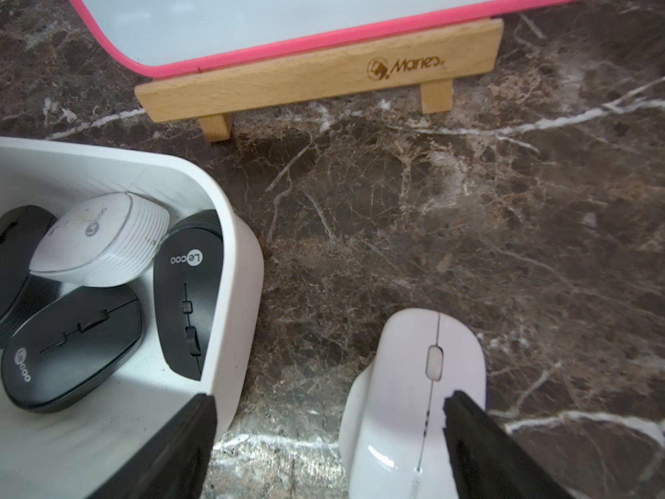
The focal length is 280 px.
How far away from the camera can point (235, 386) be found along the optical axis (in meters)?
0.147

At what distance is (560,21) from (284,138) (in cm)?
19.6

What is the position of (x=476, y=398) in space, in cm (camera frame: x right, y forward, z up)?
(7.1, 13.9, -6.9)

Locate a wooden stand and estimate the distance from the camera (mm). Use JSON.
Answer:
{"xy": [317, 82], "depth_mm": 147}

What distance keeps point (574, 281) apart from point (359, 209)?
0.128 meters

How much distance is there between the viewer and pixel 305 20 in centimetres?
14.3

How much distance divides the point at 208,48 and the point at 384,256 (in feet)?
0.494

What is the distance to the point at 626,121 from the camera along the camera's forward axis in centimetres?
17.1

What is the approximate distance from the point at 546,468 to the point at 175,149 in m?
0.305

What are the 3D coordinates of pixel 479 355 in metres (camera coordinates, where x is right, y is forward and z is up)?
(0.077, 0.149, -0.052)

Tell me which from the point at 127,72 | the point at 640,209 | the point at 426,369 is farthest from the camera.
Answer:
the point at 127,72

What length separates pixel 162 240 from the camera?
0.172 meters

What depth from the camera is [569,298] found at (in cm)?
16.0

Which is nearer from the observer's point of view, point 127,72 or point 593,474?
point 593,474

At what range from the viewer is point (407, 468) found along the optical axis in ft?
0.426

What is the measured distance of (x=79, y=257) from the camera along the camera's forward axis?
16.2 centimetres

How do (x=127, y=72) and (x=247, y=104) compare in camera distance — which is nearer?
(x=247, y=104)

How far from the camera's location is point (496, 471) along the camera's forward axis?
0.217 feet
